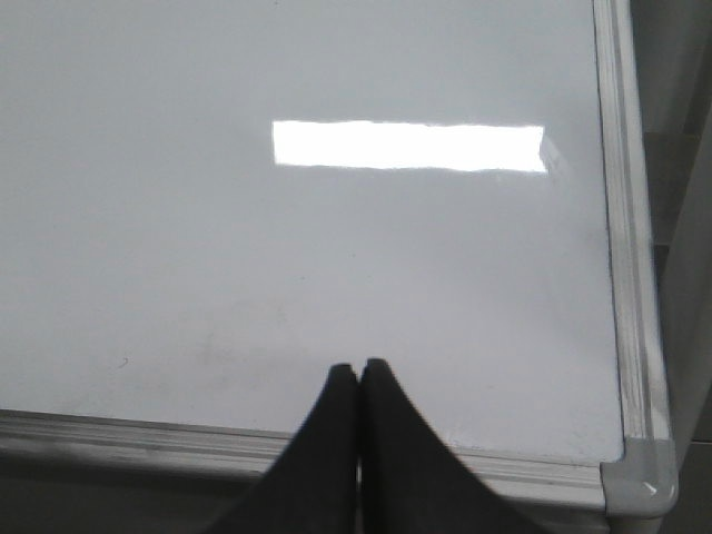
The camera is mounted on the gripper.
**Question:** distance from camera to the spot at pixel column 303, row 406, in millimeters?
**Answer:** About 243 millimeters from the camera.

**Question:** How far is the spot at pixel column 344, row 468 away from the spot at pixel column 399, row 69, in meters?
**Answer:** The distance is about 0.257 meters.

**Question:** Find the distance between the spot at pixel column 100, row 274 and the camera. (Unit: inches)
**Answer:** The spot at pixel column 100, row 274 sits about 10.4 inches away.

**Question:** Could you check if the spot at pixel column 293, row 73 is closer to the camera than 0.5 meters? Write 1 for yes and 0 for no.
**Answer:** 1

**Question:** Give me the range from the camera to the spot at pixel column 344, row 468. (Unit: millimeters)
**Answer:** Close to 76 millimeters.

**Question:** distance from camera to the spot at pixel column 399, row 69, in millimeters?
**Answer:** That's 296 millimeters.

